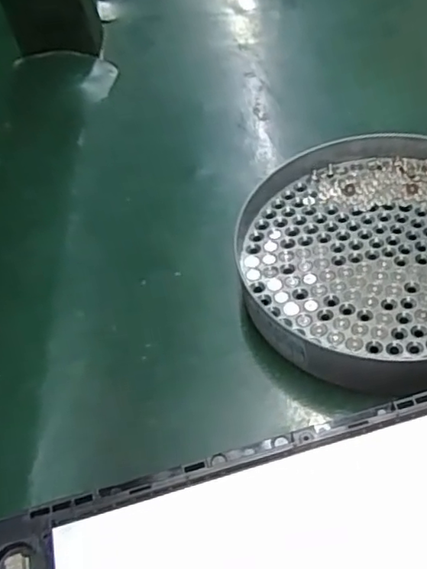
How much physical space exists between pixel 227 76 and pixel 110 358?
0.625 feet

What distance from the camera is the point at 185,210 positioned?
26.7 centimetres

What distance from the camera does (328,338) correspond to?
19.4 centimetres

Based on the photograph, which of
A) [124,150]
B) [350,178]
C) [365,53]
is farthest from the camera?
[365,53]

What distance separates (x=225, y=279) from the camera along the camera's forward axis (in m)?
0.235

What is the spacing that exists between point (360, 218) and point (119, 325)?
10.3cm

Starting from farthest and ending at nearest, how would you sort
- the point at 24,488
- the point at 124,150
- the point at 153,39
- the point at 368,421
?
1. the point at 153,39
2. the point at 124,150
3. the point at 24,488
4. the point at 368,421

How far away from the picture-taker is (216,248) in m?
0.246

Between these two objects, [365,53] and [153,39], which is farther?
[153,39]

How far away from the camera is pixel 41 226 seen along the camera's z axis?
26.9 cm

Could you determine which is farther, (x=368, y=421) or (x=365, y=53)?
(x=365, y=53)

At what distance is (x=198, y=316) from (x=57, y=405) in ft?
0.198

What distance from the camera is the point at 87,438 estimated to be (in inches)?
7.67

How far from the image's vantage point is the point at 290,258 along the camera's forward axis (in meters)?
0.222

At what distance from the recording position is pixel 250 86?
1.070 ft

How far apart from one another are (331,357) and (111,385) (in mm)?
80

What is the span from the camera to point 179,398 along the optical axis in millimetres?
202

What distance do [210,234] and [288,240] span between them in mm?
38

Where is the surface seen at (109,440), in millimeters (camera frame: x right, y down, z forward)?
(-34, 53, 194)

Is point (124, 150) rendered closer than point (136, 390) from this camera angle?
No

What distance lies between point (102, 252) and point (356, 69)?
17.9cm

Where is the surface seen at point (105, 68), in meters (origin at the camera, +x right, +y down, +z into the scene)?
(-0.058, -0.118, 0.353)

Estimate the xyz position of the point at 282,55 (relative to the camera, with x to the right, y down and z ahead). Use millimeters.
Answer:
(40, -126, 344)
